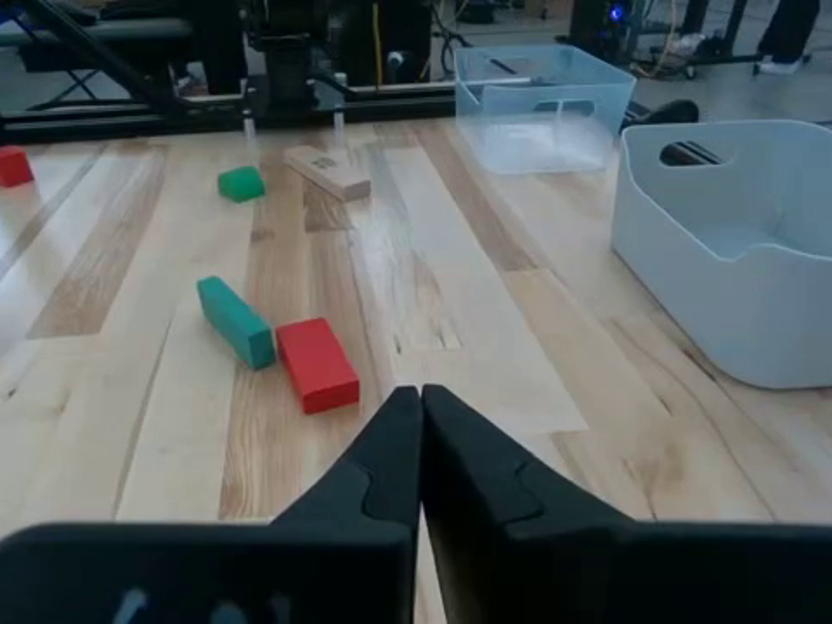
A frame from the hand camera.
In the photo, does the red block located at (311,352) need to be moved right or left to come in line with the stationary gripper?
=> Right
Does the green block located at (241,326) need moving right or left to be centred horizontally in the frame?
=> Right
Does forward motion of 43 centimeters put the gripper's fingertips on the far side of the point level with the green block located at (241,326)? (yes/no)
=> Yes
